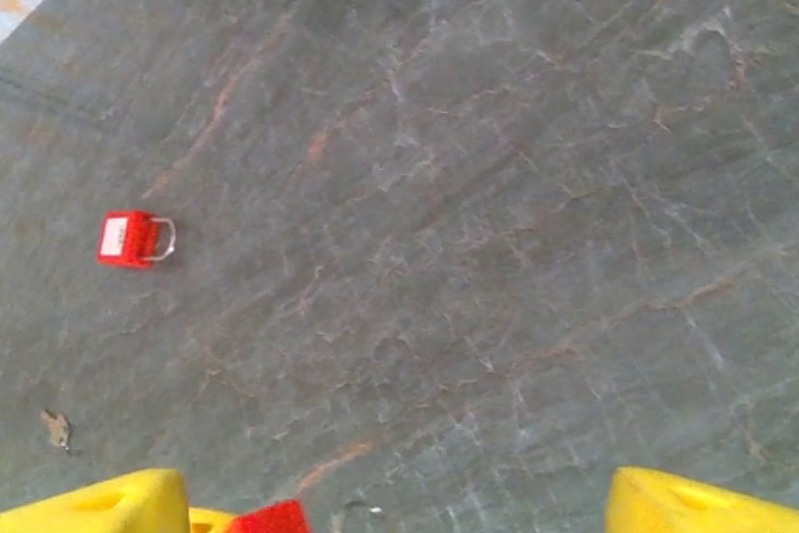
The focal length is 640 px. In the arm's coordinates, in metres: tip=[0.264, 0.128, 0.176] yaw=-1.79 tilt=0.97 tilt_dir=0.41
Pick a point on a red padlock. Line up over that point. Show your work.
Red padlock: pixel (128, 243)
Where the gripper would land: (711, 466)
Error right in the picture ≈ -0.353 m
Error up in the picture ≈ 0.142 m
Picture right, in the arm's axes = (cos(yaw), sin(yaw)) = (cos(-1.79), sin(-1.79)) = (-0.217, -0.976)
Picture up, in the arm's axes = (-sin(yaw), cos(yaw)) = (0.976, -0.217)
Move = error right × picture right + error up × picture up = -0.353 × (-0.217, -0.976) + 0.142 × (0.976, -0.217) = (0.215, 0.314) m
New position = tip + move = (0.264, 0.128) + (0.215, 0.314) = (0.479, 0.442) m
Length of the move = √(0.215² + 0.314²) = 0.381 m
Already lined up (within 0.02 m)? 0.381 ≥ 0.02, so no
